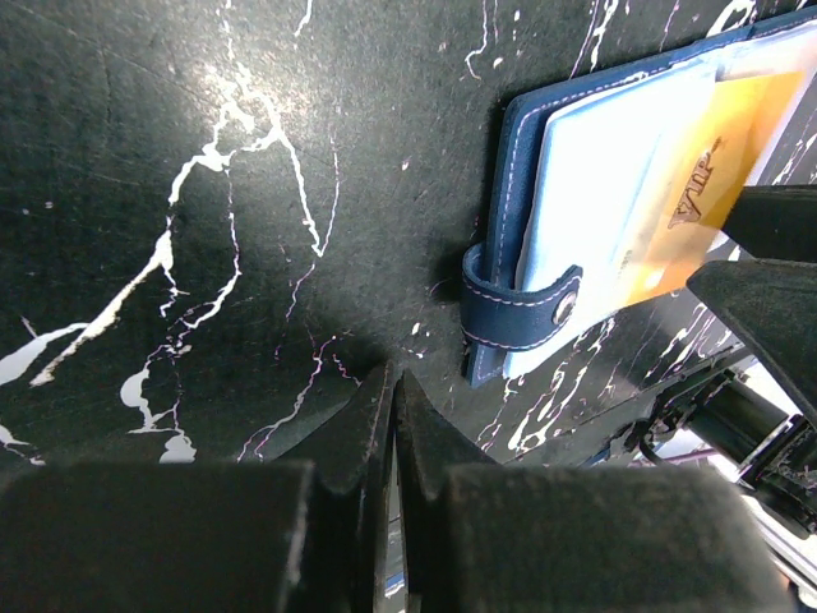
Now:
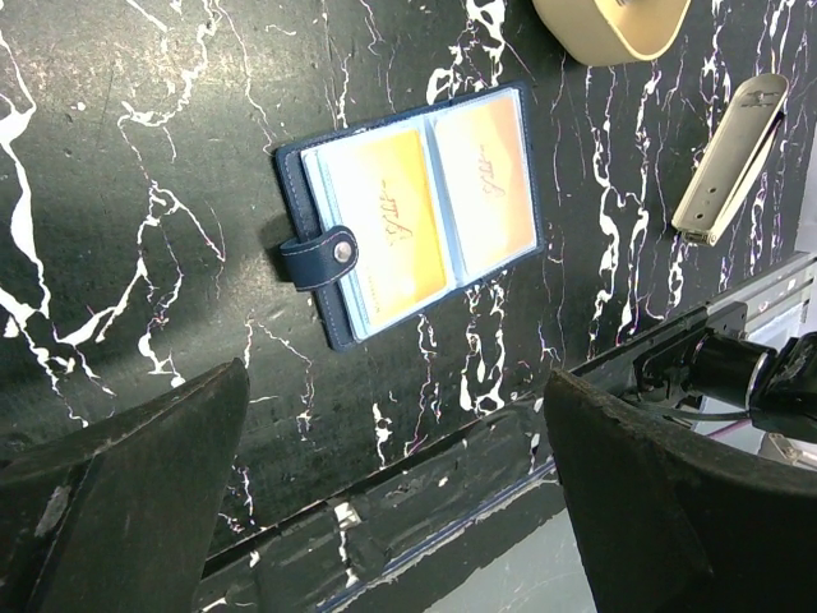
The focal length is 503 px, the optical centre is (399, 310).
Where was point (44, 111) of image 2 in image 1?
out of view
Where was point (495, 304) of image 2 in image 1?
[598, 339]
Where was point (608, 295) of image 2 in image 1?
[685, 333]
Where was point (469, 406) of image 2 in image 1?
[514, 445]
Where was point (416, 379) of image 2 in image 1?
[482, 422]
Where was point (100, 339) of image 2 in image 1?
[43, 380]
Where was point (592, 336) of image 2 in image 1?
[649, 373]
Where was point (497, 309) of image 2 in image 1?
[596, 345]
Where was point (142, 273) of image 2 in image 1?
[163, 265]
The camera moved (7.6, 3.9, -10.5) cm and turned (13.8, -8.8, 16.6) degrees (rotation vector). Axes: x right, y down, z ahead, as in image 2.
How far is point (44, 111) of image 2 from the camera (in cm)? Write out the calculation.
Match in image 1: out of view, so can't triangulate
Depth by eye ≈ 16.9 cm
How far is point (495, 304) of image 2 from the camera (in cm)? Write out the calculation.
Match in image 1: (598, 339)
Lens distortion: small
Without the rotation = (598, 339) rotated by (-13.8, 8.8, -16.6) degrees = (720, 392)
Disparity in x = 720 − 495 = 225 px
Pixels from centre = 720 − 399 = 321 px
Depth = (focal length × move right − pixels from centre × move ahead) / disparity = (503 × 7.6 − 321 × (-10.5)) / 225 = (3822.8 − (-3370.5)) / 225 = 7193.3 / 225 = 32.0 cm
